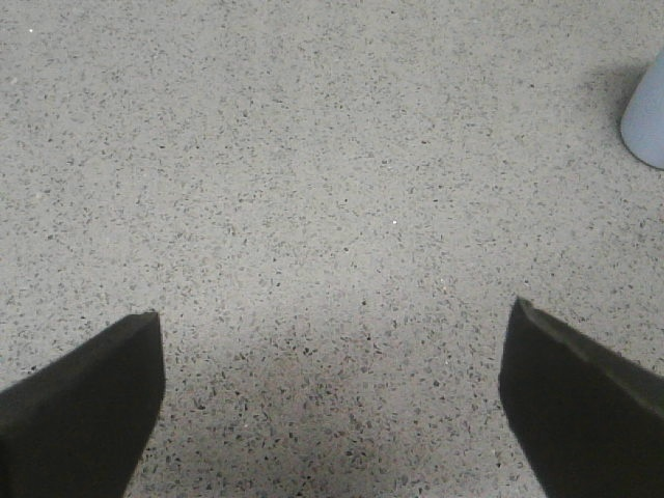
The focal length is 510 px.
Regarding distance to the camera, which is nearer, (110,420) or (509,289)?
(110,420)

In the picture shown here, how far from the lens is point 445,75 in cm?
35.8

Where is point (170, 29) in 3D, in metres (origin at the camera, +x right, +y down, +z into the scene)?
(-0.113, -0.136, 0.356)

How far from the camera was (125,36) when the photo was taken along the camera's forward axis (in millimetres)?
349

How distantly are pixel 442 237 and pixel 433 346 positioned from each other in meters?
0.065

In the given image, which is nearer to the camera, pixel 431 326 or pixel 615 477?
pixel 615 477

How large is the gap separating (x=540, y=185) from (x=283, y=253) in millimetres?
168

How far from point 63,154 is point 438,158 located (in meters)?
0.228

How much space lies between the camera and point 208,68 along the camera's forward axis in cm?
34.2

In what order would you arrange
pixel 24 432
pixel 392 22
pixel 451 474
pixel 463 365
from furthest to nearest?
pixel 392 22 → pixel 463 365 → pixel 451 474 → pixel 24 432

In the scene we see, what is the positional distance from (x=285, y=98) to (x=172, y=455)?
220 millimetres

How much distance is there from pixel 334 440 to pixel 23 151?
0.790ft

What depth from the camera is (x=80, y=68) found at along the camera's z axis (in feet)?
1.093

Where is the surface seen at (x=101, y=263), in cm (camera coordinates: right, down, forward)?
(-12.4, 2.0, 27.5)

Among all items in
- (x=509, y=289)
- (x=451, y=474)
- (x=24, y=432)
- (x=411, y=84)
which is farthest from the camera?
(x=411, y=84)

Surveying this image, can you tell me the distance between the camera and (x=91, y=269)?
27.3 centimetres

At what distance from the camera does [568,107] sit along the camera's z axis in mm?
354

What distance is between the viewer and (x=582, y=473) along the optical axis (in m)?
0.080

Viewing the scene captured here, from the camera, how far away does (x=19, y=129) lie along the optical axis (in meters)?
0.308

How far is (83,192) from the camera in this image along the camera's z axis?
29.3 centimetres

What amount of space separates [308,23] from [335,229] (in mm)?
168

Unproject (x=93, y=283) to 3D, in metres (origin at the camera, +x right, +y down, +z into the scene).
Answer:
(-0.126, 0.030, 0.269)
